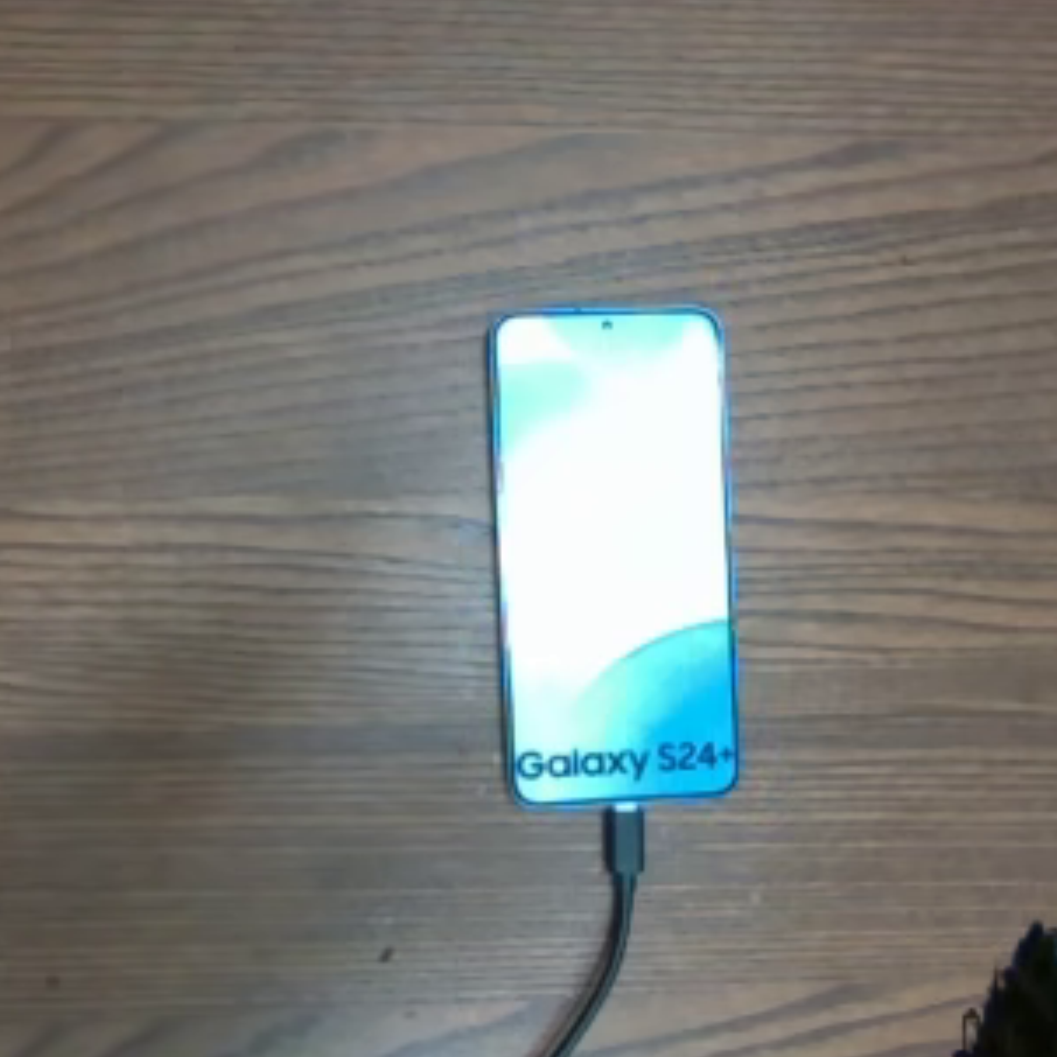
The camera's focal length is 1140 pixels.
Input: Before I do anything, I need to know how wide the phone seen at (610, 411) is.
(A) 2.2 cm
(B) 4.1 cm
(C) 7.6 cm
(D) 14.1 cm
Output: C
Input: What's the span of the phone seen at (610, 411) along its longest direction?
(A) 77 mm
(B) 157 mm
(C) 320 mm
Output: B
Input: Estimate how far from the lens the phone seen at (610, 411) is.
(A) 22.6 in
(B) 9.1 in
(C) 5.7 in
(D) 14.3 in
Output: D
